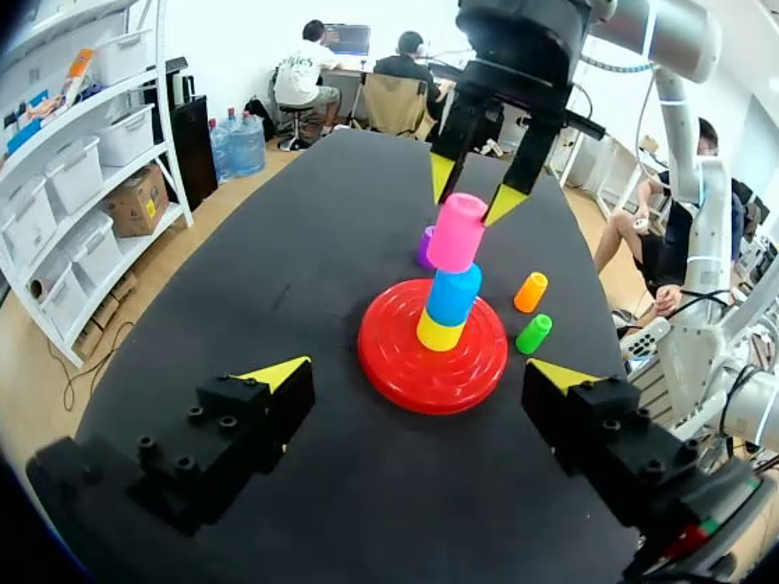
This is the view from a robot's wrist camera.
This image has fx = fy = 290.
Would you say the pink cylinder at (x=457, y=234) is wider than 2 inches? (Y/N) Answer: N.
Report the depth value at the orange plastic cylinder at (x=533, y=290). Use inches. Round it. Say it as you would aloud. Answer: Fifteen inches.
